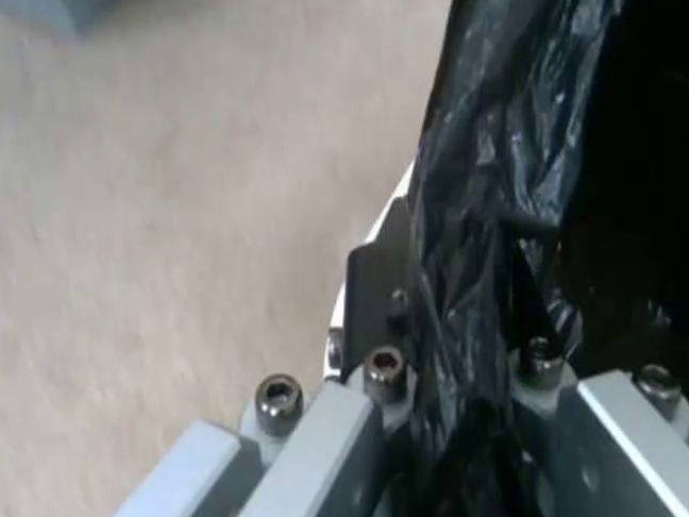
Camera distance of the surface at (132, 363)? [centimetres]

47.5 centimetres

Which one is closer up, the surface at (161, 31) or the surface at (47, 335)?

The surface at (47, 335)

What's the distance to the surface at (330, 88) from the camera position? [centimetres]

59.8 centimetres

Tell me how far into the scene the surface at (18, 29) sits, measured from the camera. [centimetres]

64.2 centimetres

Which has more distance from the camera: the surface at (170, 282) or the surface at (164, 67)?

The surface at (164, 67)

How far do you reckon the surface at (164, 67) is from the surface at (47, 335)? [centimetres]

26.3 centimetres

